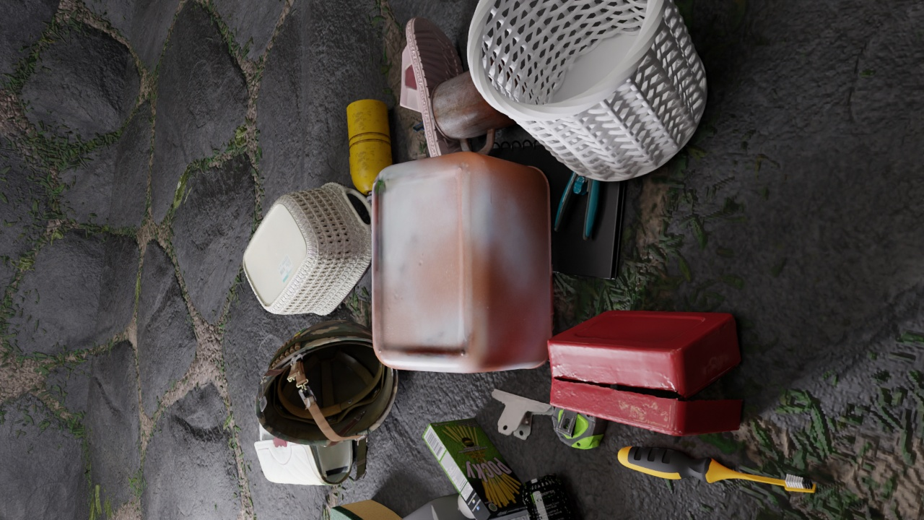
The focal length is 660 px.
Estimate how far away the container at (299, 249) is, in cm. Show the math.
Endpoints: (325, 183), (325, 315)
True size ≈ 23.2 cm
Apparent size = 315 − 183 = 132 px
Distance from the camera = focal length × true size ÷ apparent size = 660 × 23.2 ÷ 132 = 116.0 cm
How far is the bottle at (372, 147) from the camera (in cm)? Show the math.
Endpoints: (361, 99), (368, 194)
True size ≈ 15.8 cm
Apparent size = √((368 − 361)² + (194 − 99)²) = 95 px
Distance from the camera = focal length × true size ÷ apparent size = 660 × 15.8 ÷ 95 = 109.8 cm
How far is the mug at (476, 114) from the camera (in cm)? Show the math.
Endpoints: (436, 86), (492, 147)
True size ≈ 11.2 cm
Apparent size = √((492 − 436)² + (147 − 86)²) = 83 px
Distance from the camera = focal length × true size ÷ apparent size = 660 × 11.2 ÷ 83 = 89.1 cm
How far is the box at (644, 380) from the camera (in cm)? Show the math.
Endpoints: (549, 362), (740, 362)
True size ≈ 19.1 cm
Apparent size = 740 − 549 = 191 px
Distance from the camera = focal length × true size ÷ apparent size = 660 × 19.1 ÷ 191 = 66.0 cm
